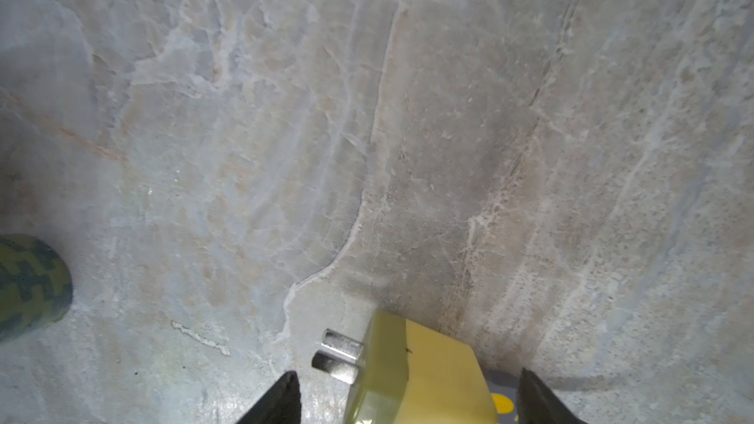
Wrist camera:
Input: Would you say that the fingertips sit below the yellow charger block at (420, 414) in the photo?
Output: no
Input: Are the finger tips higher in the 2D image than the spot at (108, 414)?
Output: yes
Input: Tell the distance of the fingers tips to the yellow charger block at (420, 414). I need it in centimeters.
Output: 0.9
